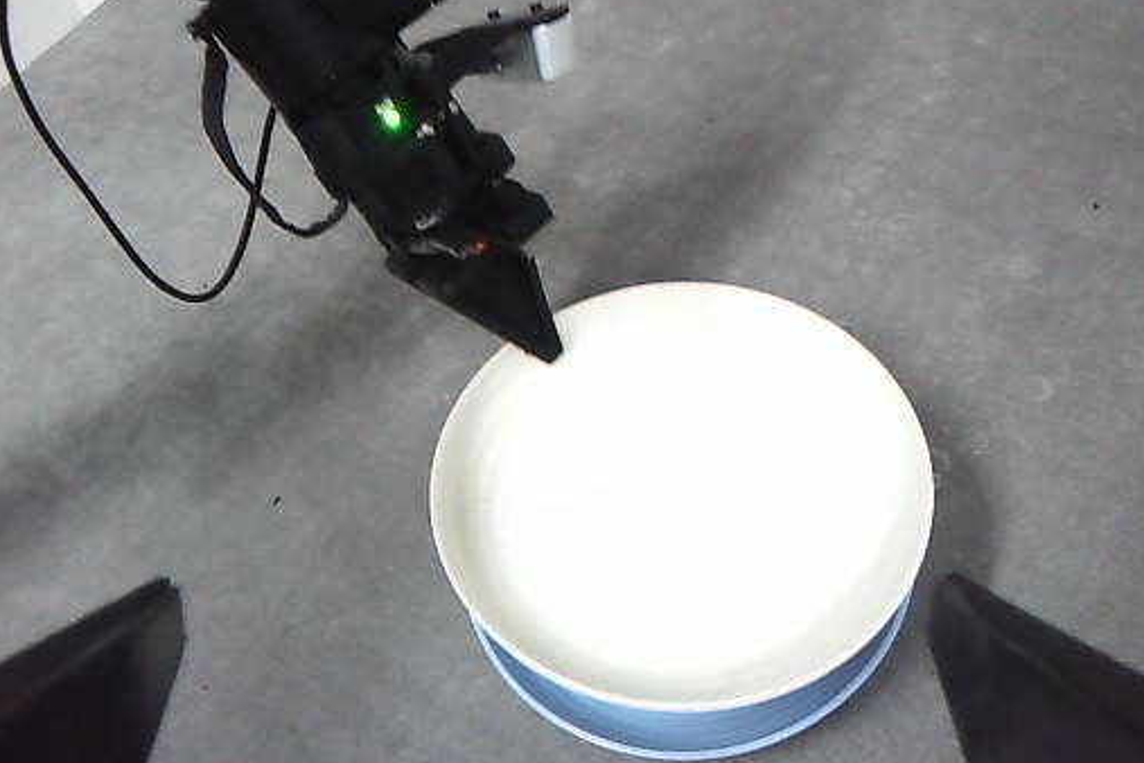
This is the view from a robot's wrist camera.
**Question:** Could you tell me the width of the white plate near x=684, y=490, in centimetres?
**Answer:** 19.3 cm.

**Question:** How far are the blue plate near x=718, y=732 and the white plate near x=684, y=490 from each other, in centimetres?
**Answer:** 9.7 cm.

